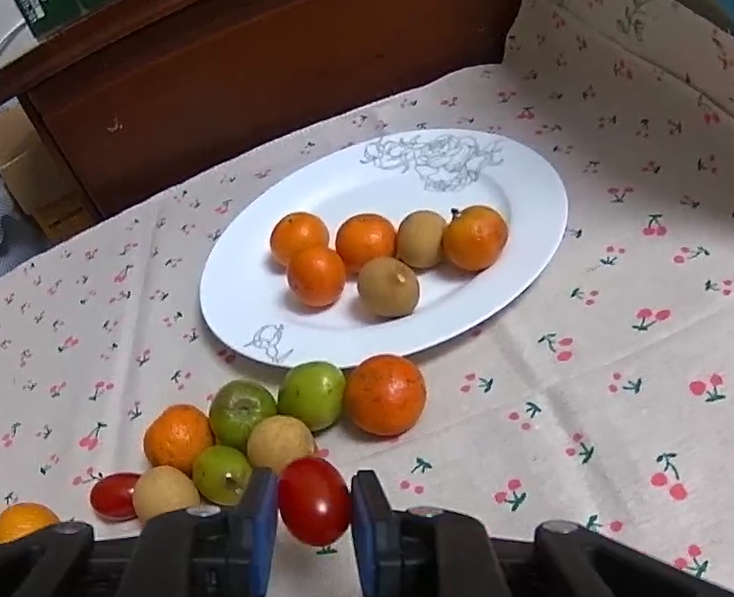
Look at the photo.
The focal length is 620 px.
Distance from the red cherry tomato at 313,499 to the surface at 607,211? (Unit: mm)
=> Estimated: 235 mm.
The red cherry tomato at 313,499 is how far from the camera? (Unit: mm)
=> 136 mm or so.
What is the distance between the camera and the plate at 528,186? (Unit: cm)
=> Estimated at 32 cm.
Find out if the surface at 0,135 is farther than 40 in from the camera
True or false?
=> False
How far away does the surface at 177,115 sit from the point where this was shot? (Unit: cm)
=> Looks like 49 cm.
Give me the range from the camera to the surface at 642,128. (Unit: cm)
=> 34 cm.
